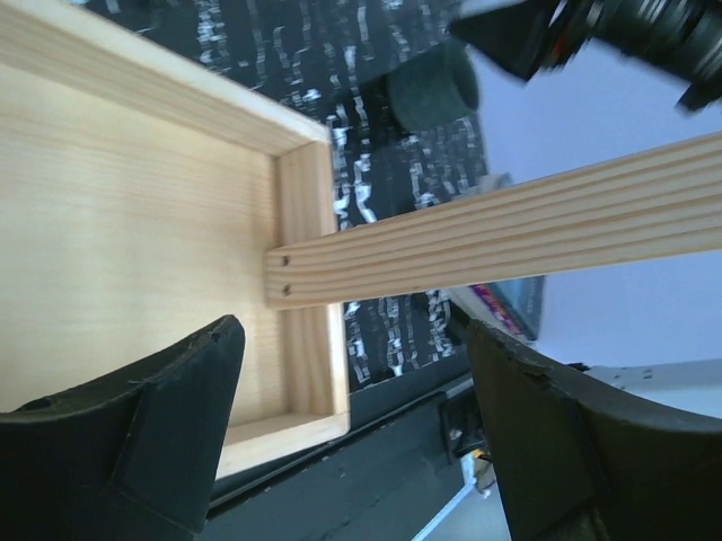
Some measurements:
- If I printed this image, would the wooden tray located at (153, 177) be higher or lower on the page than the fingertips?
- higher
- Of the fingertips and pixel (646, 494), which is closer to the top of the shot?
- the fingertips
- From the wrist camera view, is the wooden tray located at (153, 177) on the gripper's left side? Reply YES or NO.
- YES
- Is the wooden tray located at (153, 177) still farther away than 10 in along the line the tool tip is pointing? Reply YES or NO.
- NO
